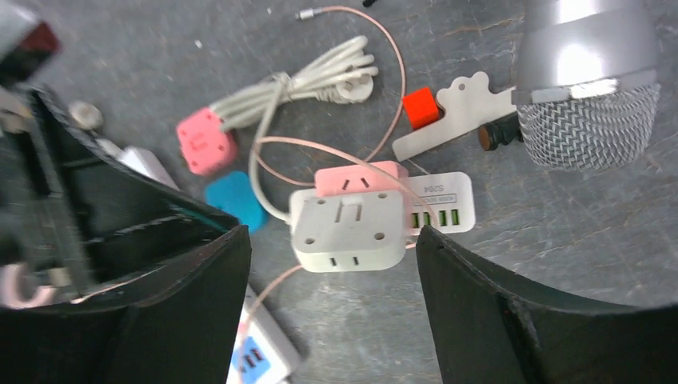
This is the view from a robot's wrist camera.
If the wrist camera were rolled a full turn about its viewing axis before the shot, which side of the white plug @ (349, 234) would the pink plug @ (208, 144) appear on, right or left?
left
Is it untrue that the white plug @ (349, 234) is not left of the blue plug @ (229, 195)?
no
Which direction, right or left, would a camera pan that heads toward the blue plug @ (229, 195)?
left
Reading the image line by line, starting at the top like a page of text, which of the white plug @ (349, 234) or the pink plug @ (208, 144) comes later?
the white plug
Would a student be correct in claiming the camera is closer to the blue plug @ (229, 195) than to the white plug @ (349, 234)?
no
If I tell someone to run a cable straight from the camera to one object, which needs more cable, the blue plug @ (229, 195) or the white plug @ (349, 234)?
the blue plug
